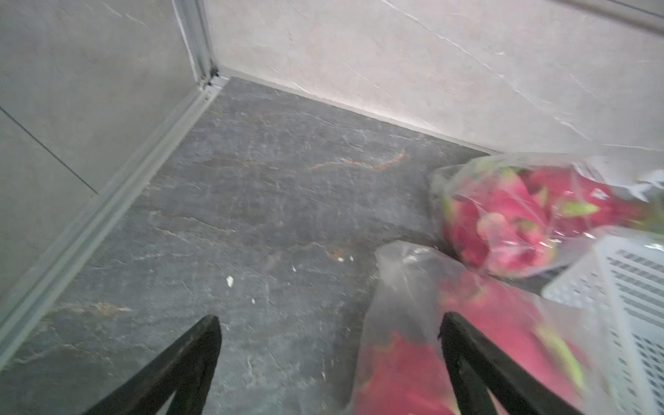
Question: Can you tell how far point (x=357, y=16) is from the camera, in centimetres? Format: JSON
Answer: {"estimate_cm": 36.0}

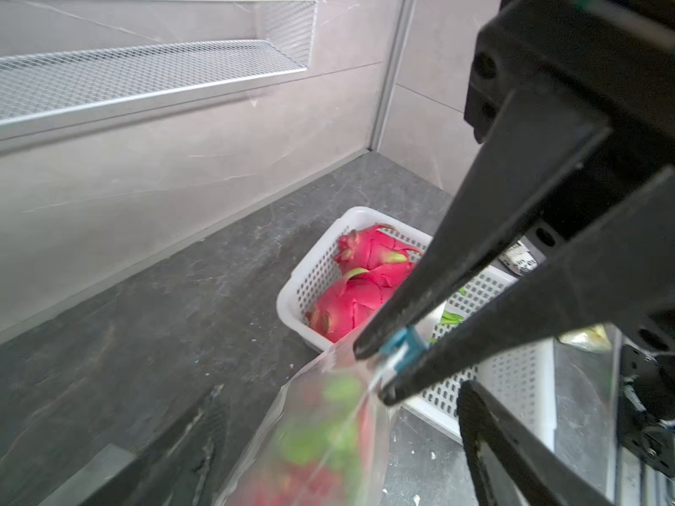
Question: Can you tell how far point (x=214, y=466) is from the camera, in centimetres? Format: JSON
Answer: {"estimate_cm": 8.7}

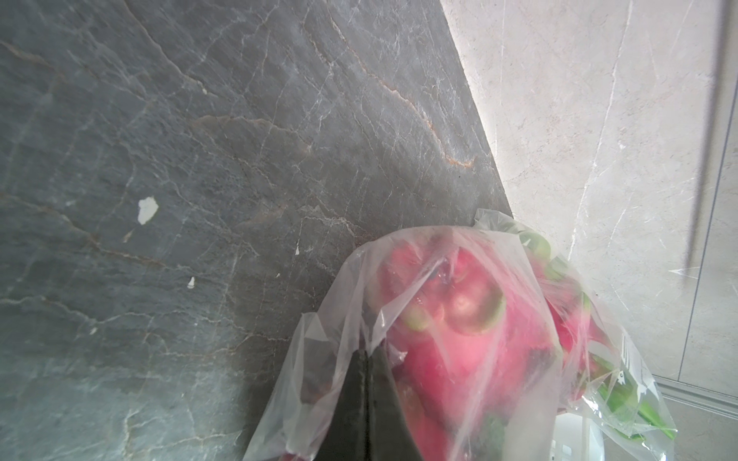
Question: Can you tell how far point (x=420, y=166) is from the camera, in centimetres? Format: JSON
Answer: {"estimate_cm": 24.8}

